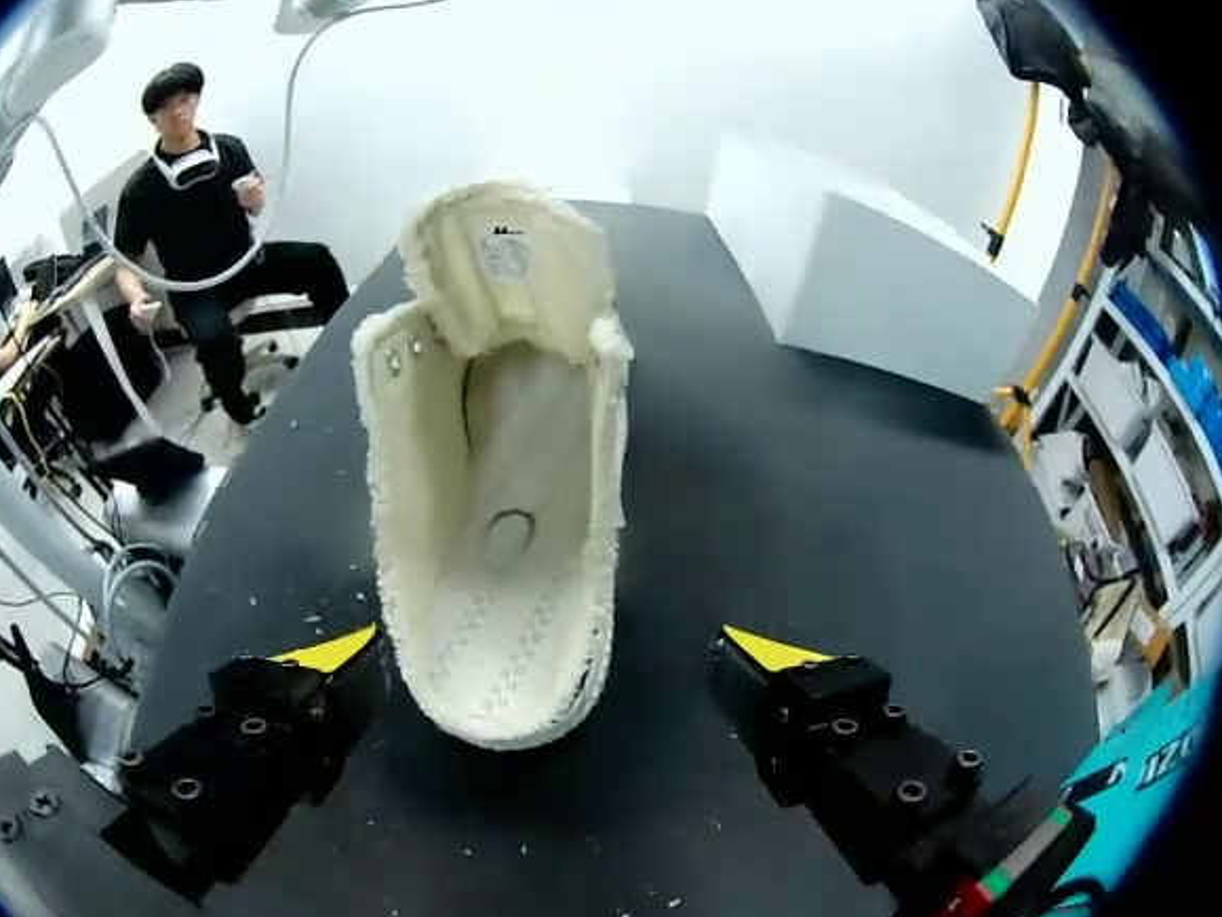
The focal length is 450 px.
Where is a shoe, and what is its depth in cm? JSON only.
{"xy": [525, 654], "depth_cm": 15.9}
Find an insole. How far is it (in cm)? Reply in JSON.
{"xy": [513, 591], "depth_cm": 17.8}
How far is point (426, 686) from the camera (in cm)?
12.6
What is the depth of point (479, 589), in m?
0.18
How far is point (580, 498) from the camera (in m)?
0.21
